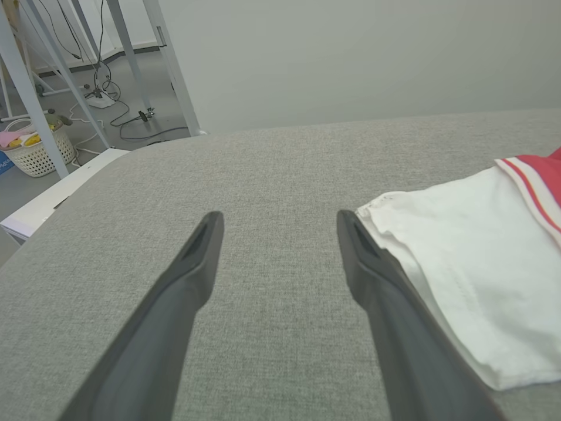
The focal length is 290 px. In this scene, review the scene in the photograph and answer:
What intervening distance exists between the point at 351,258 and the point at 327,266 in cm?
9.3

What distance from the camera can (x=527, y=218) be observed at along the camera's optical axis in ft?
0.582

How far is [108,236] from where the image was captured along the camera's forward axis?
0.234 m

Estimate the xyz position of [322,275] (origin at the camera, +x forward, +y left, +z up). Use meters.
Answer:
(0.172, -0.025, -0.038)

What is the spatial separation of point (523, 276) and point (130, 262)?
24.3 centimetres

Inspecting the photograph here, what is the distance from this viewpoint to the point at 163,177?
0.288 metres

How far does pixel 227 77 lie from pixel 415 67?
337mm

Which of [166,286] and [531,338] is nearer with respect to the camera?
[166,286]

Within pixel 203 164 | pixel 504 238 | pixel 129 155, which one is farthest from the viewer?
pixel 129 155

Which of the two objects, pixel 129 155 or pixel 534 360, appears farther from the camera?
pixel 129 155

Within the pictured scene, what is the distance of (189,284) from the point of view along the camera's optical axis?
0.074 meters

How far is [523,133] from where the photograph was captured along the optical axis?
0.860 feet

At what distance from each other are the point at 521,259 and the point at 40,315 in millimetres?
300

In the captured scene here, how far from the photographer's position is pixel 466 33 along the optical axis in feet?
1.434

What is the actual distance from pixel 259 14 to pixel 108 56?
8.606 ft

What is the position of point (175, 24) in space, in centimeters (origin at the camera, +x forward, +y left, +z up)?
(48.3, 18.6, 33.1)

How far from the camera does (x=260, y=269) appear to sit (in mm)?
182

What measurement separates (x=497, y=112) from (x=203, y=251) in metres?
0.364

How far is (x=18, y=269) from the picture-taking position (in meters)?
0.231

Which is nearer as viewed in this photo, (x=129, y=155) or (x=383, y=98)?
(x=129, y=155)

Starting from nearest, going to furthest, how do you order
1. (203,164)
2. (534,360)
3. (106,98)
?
(534,360), (203,164), (106,98)

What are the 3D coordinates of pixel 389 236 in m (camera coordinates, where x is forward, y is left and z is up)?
(0.177, -0.066, -0.016)

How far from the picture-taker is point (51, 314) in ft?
0.602
